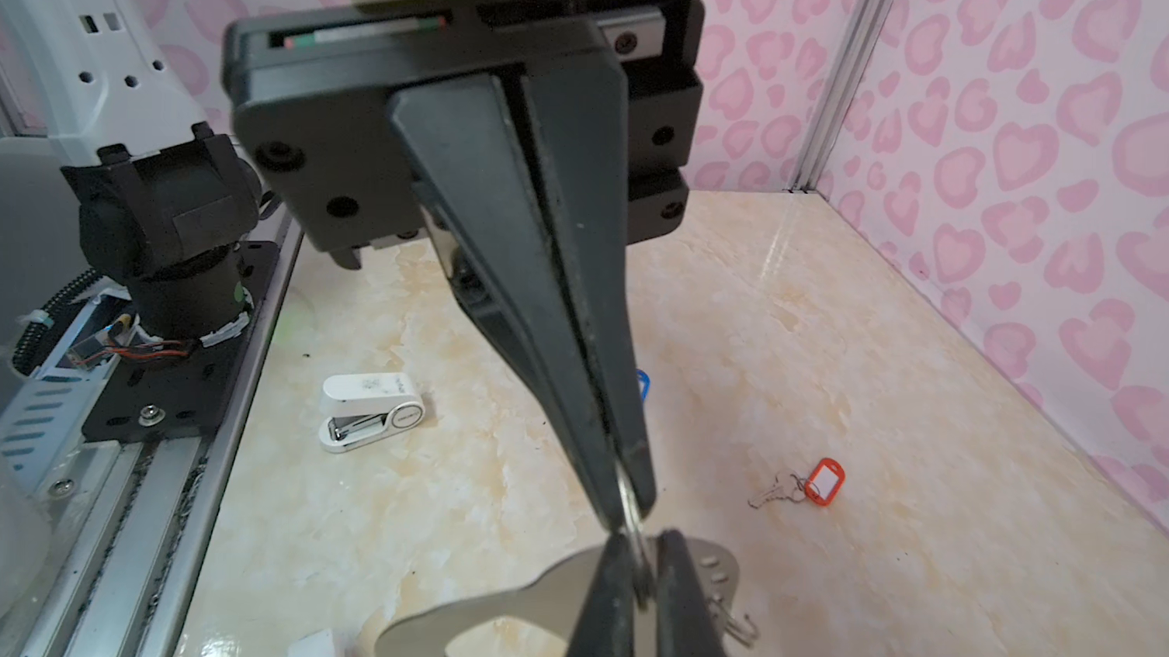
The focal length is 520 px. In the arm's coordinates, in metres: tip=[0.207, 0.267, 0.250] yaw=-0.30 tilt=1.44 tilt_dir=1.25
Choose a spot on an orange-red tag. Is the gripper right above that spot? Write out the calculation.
Orange-red tag: pixel (822, 481)
Going straight down, the gripper lands at: (639, 561)
Gap right in the image ~ 0.194 m
Gap up in the image ~ 0.200 m
Image right, in the arm's axes = (cos(yaw), sin(yaw)) = (cos(-0.30), sin(-0.30)) = (0.955, -0.296)
Image up, in the arm's axes = (-sin(yaw), cos(yaw)) = (0.296, 0.955)
Move = gap right * image right + gap up * image up = 0.194 * (0.955, -0.296) + 0.200 * (0.296, 0.955) = (0.244, 0.134) m
Target = tip + move = (0.207, 0.267) + (0.244, 0.134) = (0.451, 0.401) m
Length of the move = sqrt(0.244**2 + 0.134**2) = 0.278 m
Lined up (within 0.02 m)? 0.278 >= 0.02, so no
